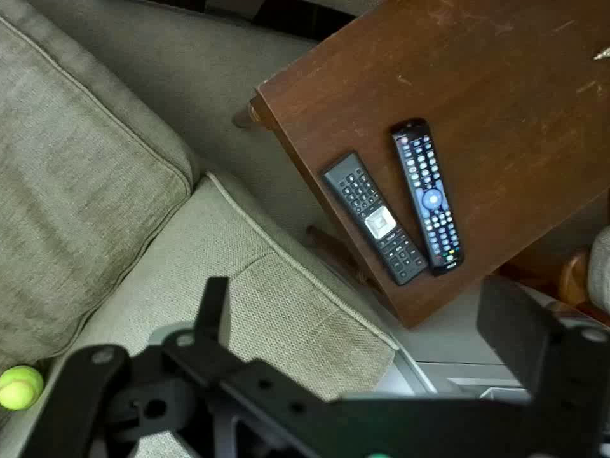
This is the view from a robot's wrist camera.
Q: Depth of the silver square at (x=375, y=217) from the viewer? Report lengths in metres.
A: Approx. 0.602 m
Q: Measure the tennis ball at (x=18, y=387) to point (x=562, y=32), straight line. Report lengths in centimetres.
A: Approx. 91.7 cm
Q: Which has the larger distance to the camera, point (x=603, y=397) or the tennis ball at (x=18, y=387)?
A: The tennis ball at (x=18, y=387)
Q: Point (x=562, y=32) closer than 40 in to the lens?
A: Yes
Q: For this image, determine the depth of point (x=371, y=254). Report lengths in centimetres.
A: Approx. 63.4 cm
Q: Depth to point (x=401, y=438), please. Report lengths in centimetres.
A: Approx. 8.5 cm
